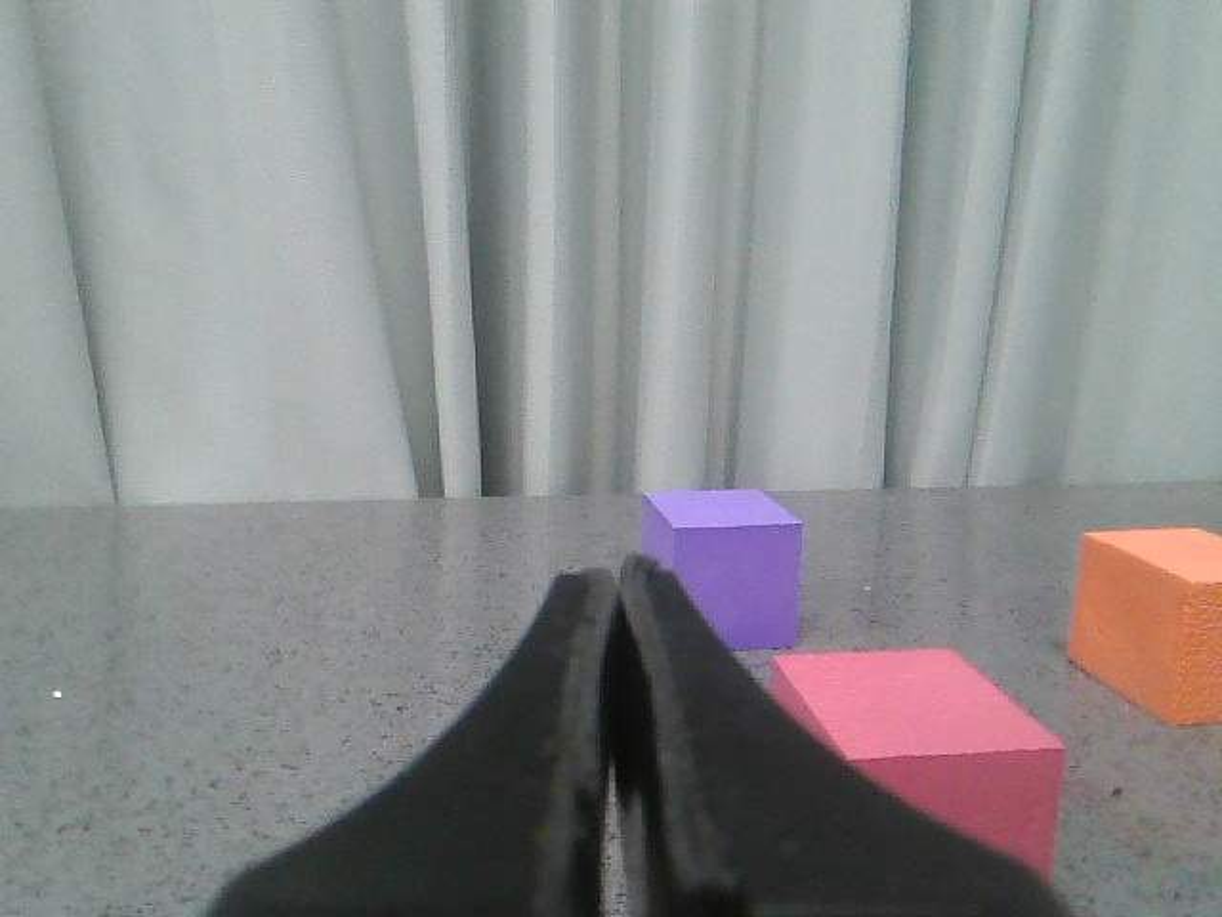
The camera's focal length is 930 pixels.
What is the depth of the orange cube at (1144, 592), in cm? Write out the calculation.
Physical size ≈ 7.9 cm
Edge pixels: (1144, 528), (1144, 709)
Apparent size = 709 − 528 = 181 px
Depth = focal length × physical size ÷ apparent size = 930 × 7.9 ÷ 181 = 40.6 cm
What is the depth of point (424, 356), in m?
0.671
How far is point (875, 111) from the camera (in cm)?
66.2
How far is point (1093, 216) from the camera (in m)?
0.726
